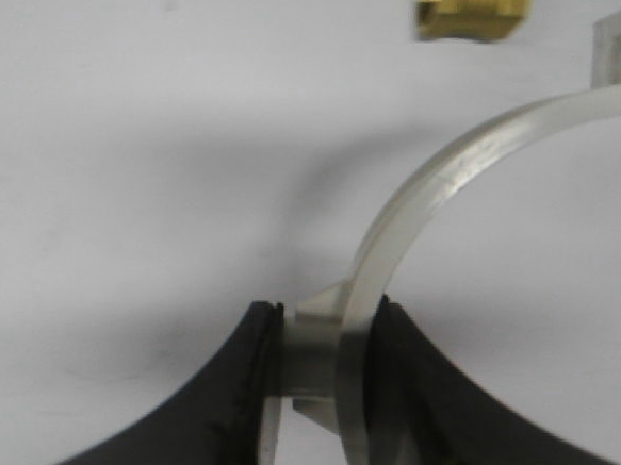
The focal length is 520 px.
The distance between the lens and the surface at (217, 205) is 192 mm.
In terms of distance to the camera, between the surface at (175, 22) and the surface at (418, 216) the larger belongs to the surface at (175, 22).
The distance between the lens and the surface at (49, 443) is 189 mm.
